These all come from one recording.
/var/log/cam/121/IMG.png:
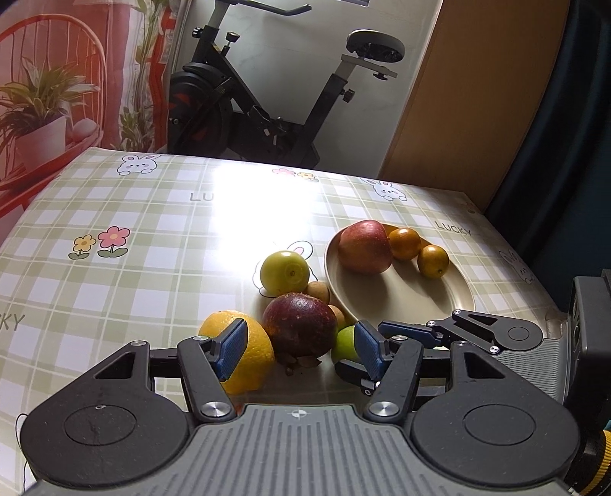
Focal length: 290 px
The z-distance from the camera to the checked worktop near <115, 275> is 9.9 inches.
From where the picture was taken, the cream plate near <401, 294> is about 12.6 inches away.
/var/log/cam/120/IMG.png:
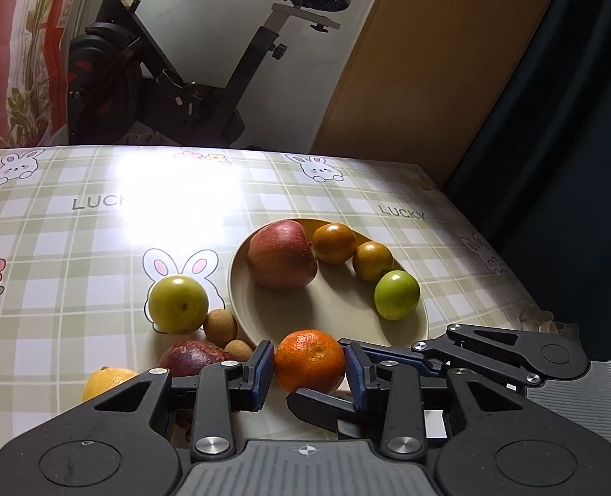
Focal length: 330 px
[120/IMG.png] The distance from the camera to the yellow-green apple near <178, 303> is 8.6 inches.
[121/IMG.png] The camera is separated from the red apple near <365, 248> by 11.6 inches.
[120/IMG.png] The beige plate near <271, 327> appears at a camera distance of 10.7 inches.
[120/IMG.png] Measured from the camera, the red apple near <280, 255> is 10.6 inches away.
